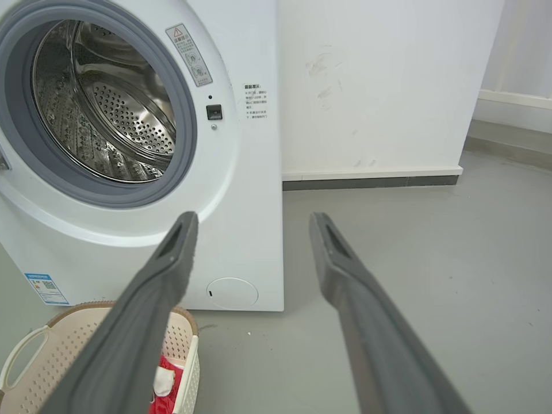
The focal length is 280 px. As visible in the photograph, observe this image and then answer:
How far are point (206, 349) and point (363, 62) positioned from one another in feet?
3.011

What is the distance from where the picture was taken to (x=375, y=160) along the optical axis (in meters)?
1.074

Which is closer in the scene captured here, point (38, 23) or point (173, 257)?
point (173, 257)

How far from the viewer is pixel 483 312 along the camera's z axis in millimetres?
680

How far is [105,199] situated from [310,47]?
0.741 metres

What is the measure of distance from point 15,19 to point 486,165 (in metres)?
1.551

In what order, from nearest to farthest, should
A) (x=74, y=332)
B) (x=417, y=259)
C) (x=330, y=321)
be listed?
(x=74, y=332) < (x=330, y=321) < (x=417, y=259)

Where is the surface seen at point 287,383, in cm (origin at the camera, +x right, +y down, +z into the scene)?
(2.2, 34.4, 55.6)

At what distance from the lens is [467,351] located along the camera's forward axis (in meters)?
0.604

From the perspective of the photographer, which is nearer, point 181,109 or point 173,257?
point 173,257

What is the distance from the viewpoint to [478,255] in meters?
0.830

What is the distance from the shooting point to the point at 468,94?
962 millimetres

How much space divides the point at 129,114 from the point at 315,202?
0.688 meters

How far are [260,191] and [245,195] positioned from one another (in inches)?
1.06

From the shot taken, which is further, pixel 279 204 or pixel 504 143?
pixel 504 143

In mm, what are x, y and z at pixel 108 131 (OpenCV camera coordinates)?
(-478, -215, 762)

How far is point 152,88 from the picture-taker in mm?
745

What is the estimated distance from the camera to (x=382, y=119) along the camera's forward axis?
39.29 inches

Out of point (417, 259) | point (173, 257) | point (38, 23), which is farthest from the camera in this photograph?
point (417, 259)

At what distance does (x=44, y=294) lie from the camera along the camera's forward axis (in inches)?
25.07

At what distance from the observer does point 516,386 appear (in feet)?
1.784

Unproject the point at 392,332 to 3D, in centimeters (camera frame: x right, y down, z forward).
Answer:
(2.8, 3.1, 7.2)

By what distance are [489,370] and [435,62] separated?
32.84 inches
